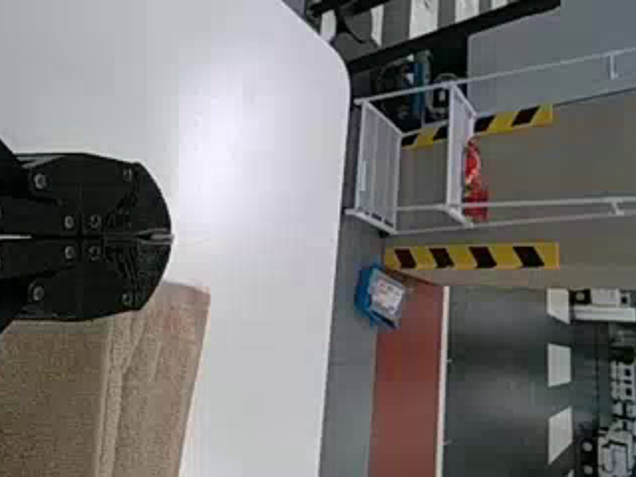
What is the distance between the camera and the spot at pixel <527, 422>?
452.3 cm

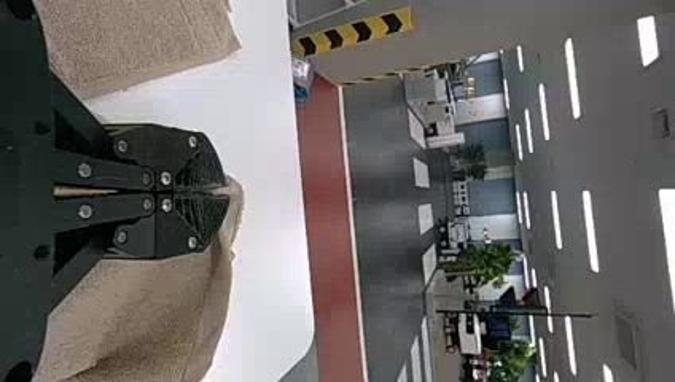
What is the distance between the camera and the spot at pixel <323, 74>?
267.1 cm

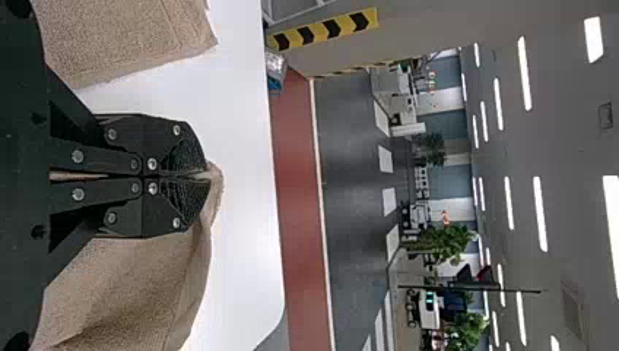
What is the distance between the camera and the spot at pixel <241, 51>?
46.6 cm

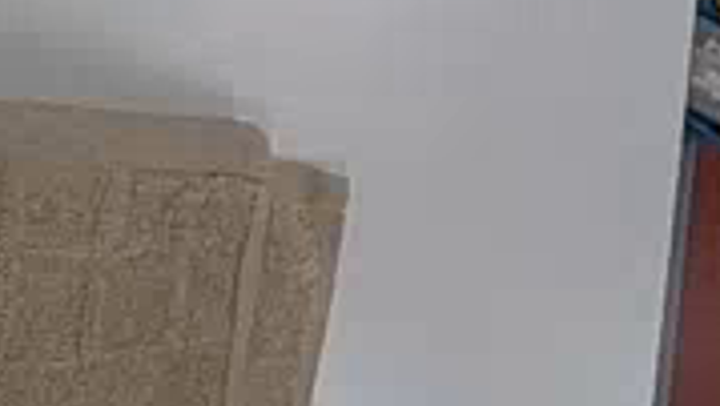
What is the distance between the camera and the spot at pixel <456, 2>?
33.5 cm

